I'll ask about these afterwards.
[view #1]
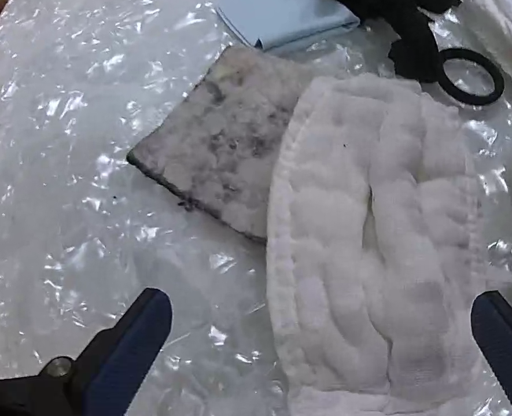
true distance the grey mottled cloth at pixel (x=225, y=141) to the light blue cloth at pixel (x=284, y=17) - 9.6 cm.
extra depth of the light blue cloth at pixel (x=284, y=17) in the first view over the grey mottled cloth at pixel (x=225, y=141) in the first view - 3.0 cm.
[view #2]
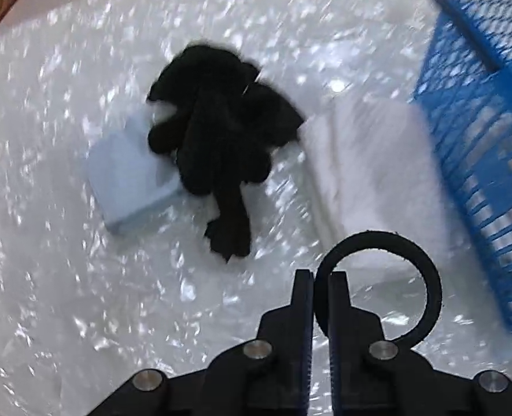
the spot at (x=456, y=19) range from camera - 14.8 cm.
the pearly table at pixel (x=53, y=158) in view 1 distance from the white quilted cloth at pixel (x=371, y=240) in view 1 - 18.2 cm.
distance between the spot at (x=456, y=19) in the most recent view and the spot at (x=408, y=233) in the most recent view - 13.8 cm.
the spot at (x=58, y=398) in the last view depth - 21.5 cm.
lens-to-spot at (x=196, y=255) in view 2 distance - 25.0 cm.
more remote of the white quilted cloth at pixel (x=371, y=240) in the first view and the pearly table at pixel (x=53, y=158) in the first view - The pearly table.
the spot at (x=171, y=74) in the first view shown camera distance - 20.0 cm.
